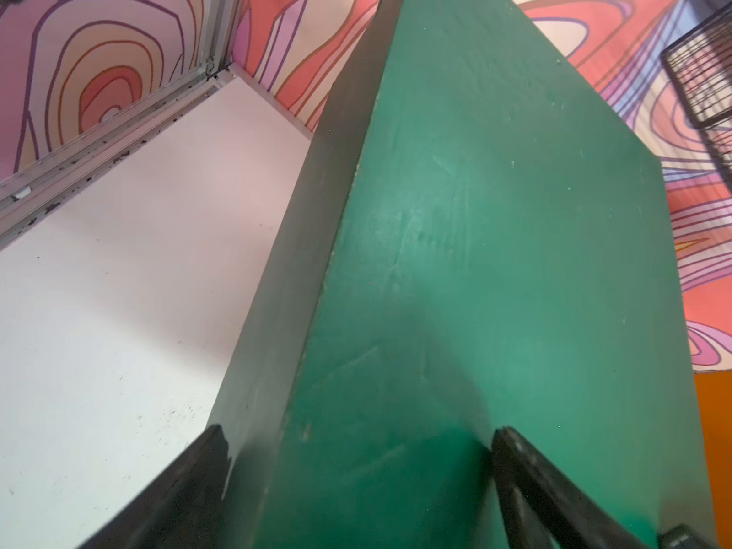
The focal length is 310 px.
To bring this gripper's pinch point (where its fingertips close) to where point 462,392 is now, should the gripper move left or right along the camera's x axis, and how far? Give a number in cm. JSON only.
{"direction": "right", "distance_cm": 3.4}

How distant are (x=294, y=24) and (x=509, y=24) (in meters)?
0.39

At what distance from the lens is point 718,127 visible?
384mm

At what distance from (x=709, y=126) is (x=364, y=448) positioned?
561 mm

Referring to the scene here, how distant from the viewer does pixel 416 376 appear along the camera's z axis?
93 millimetres

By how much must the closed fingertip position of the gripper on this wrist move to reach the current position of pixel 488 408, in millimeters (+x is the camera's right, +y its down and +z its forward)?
(44, -6, 10)

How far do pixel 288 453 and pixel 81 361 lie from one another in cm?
31.1

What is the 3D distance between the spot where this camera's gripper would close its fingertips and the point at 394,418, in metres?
0.02

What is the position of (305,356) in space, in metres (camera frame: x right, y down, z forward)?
(-0.015, 0.019, 0.077)

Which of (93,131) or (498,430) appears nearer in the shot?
(498,430)

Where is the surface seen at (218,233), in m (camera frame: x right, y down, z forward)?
(-0.185, -0.049, 0.379)

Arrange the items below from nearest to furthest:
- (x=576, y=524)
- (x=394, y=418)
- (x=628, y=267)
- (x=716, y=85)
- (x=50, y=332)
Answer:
(x=576, y=524), (x=394, y=418), (x=628, y=267), (x=50, y=332), (x=716, y=85)

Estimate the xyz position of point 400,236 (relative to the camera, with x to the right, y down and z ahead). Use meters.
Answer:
(0.011, -0.012, 0.102)

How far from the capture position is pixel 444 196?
0.383ft

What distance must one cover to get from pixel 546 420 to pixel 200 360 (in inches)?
12.52

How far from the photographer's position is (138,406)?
0.920 ft

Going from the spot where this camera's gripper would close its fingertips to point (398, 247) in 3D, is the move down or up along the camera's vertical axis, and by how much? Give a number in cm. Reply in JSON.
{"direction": "up", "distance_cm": 5.7}

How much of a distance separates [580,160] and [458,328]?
14.5 cm

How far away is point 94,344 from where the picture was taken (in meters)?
0.28

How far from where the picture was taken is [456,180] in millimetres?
122

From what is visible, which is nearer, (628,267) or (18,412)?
(628,267)

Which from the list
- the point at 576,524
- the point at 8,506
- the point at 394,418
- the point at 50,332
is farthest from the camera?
the point at 50,332

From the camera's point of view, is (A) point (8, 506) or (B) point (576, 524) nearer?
(B) point (576, 524)

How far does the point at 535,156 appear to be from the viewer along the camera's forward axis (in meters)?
0.16

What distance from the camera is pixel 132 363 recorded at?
288 millimetres

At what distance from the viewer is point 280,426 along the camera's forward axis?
7.2 cm

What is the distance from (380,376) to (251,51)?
22.56 inches
